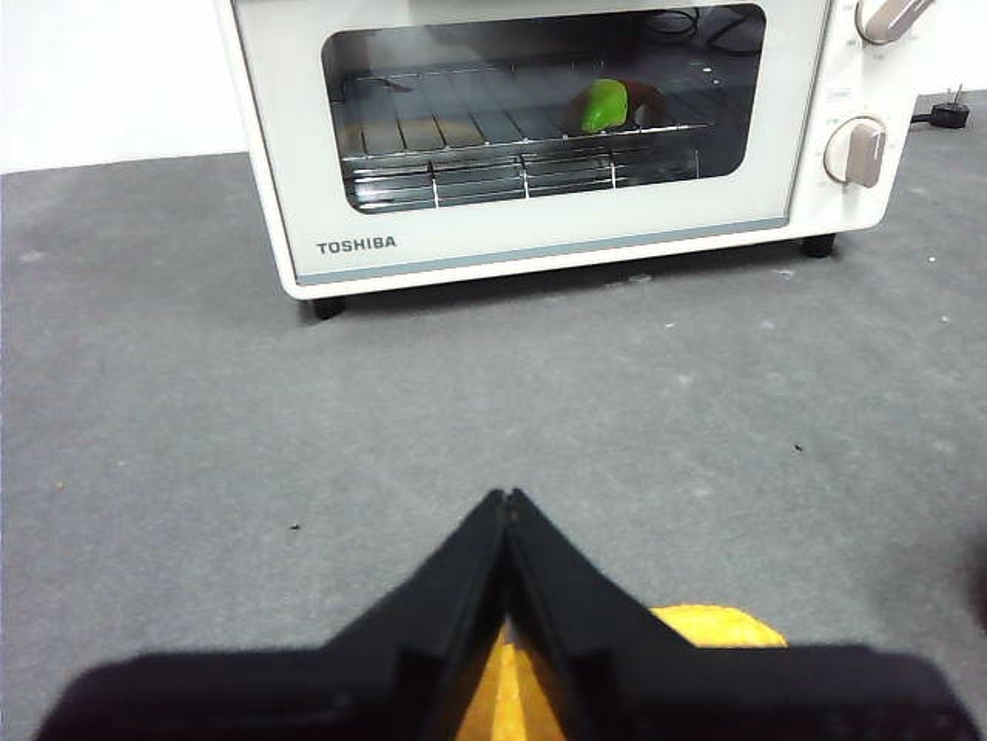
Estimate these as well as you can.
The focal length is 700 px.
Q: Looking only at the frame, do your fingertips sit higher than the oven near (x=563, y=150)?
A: No.
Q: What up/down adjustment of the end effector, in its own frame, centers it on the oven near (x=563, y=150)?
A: The gripper should go 51 millimeters up.
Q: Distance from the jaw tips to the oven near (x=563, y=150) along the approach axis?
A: 287 millimeters more.
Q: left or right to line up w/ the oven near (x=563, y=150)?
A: For the oven near (x=563, y=150), it's right.
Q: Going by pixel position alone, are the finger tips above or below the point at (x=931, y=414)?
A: The finger tips appear below the point at (x=931, y=414) in the picture.
